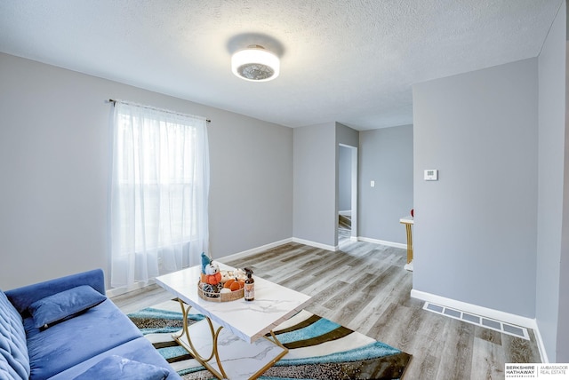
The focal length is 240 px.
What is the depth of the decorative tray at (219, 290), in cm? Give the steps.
Edges: (197, 286), (244, 286)
True span ≈ 32.2 cm
Span in the image = 244 - 197 = 47 px
Depth = focal length · true span / span in the image = 240 · 32.2 / 47 = 164.4 cm
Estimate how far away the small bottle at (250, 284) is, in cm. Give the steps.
Edges: (249, 268), (249, 301)
True span ≈ 22.8 cm
Span in the image = 301 - 268 = 33 px
Depth = focal length · true span / span in the image = 240 · 22.8 / 33 = 165.8 cm
